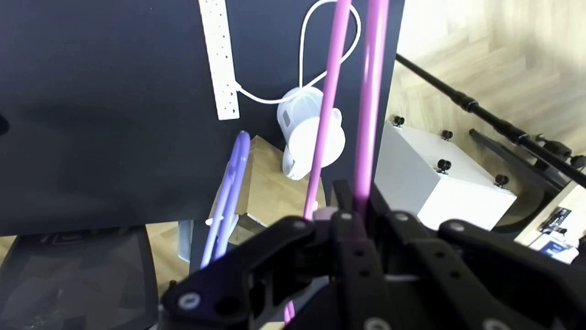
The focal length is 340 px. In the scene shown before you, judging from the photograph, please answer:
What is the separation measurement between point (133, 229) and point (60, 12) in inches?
25.97

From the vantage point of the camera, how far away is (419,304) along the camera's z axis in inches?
3.42

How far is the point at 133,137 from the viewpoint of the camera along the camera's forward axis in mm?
830

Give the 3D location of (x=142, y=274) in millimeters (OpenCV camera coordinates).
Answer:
(-454, 322, 1004)

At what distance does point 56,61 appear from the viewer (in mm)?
713

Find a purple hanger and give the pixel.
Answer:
(236,183)

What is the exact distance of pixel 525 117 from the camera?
6.368ft

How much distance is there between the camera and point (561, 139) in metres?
2.067

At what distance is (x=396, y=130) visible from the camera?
5.437 feet

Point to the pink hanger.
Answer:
(371, 87)

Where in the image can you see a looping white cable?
[301,55]

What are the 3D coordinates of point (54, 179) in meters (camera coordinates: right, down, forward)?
(-0.609, 0.032, 0.852)

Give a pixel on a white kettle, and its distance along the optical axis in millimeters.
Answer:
(302, 137), 698 millimeters

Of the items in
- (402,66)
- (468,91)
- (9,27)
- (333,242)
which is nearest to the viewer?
(333,242)

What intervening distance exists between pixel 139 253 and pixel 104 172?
0.307 metres

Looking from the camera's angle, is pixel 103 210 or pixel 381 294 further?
pixel 103 210

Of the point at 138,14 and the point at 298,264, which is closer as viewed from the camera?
the point at 298,264

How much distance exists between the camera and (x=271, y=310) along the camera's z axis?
0.108 m

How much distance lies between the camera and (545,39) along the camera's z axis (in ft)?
5.595

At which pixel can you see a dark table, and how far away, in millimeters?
(114, 151), 840 millimeters

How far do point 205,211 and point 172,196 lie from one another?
4.09 inches

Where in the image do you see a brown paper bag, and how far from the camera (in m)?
(269, 183), 0.764 m

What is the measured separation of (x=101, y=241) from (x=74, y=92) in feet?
1.740
